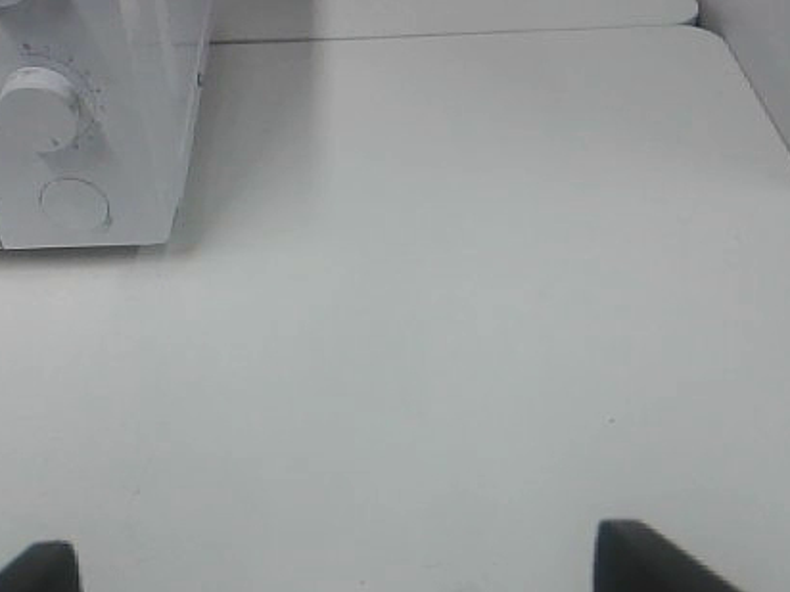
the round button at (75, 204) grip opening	3.3 centimetres
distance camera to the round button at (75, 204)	49.3 centimetres
